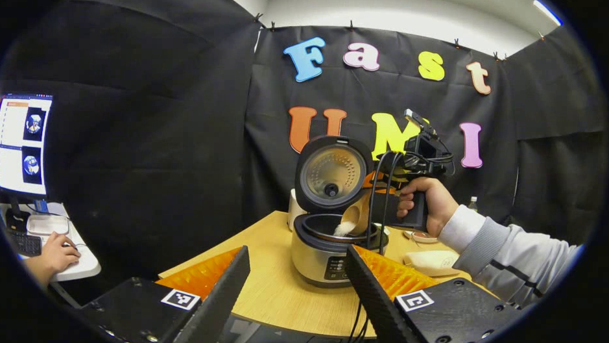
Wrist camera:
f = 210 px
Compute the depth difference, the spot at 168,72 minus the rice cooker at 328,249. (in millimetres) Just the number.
218
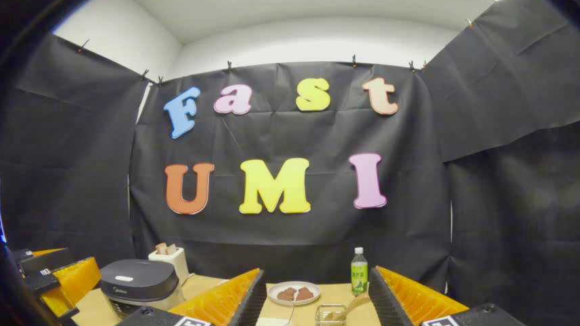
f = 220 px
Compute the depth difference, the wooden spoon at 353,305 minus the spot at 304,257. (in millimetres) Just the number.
-576
